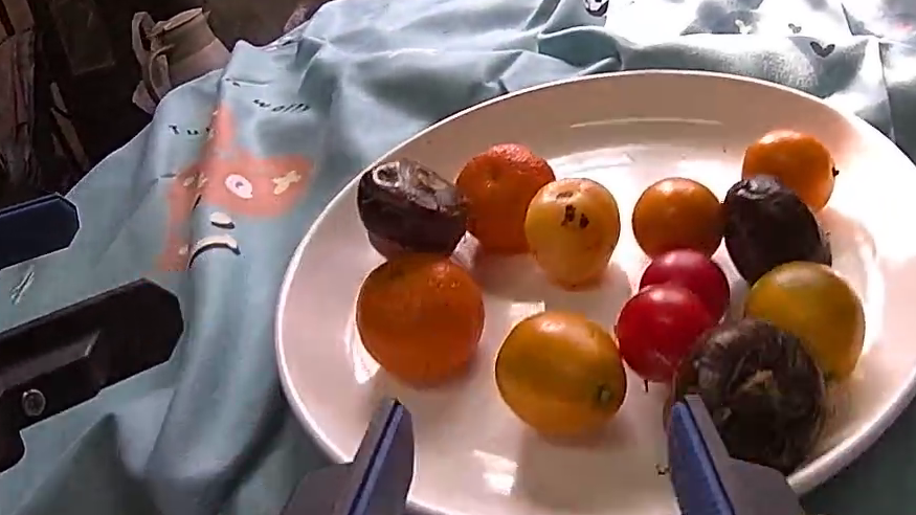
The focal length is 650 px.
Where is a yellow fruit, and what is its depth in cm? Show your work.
Pixel: (574, 226)
Opposite edges: (572, 179), (572, 288)
Span in pixels = 288 - 179 = 109 px
Physical span ≈ 4.1 cm
Distance = focal length · physical span / span in pixels = 650 · 4.1 / 109 = 24.4 cm
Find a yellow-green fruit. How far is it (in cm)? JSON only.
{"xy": [812, 301], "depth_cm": 17.4}
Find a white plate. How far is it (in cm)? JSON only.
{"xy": [487, 476], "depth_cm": 18.9}
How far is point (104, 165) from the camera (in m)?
0.436
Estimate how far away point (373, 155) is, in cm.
32.7
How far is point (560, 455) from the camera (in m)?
0.191
